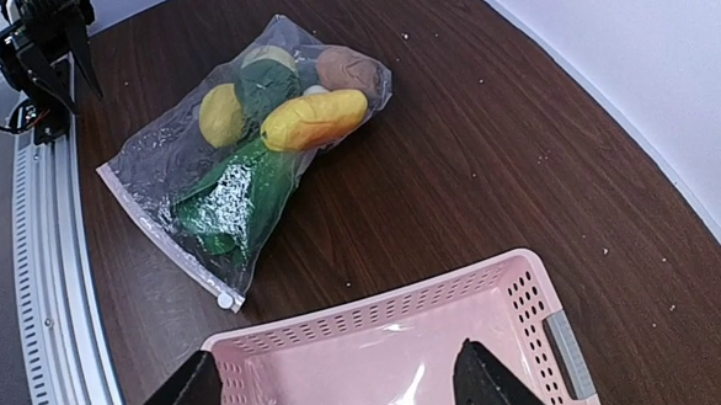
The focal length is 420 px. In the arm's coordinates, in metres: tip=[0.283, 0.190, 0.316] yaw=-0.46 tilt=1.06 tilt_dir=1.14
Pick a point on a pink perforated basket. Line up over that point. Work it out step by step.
Pink perforated basket: pixel (361, 369)
Spot straight below the gripper: (360, 403)
Offset right in the image ≈ 0.001 m
Offset up in the image ≈ 0.033 m
Image right, in the arm's axes = (cos(yaw), sin(yaw)) = (cos(-0.46), sin(-0.46)) = (0.896, -0.444)
Image up, in the arm's axes = (-sin(yaw), cos(yaw)) = (0.444, 0.896)
Move = offset right · image right + offset up · image up = 0.001 · (0.896, -0.444) + 0.033 · (0.444, 0.896) = (0.016, 0.029) m
Goal = tip + move = (0.283, 0.190) + (0.016, 0.029) = (0.299, 0.219) m
Distance to move = √(0.016² + 0.029²) = 0.033 m
Already lined up (within 0.02 m)? 0.033 ≥ 0.02, so no
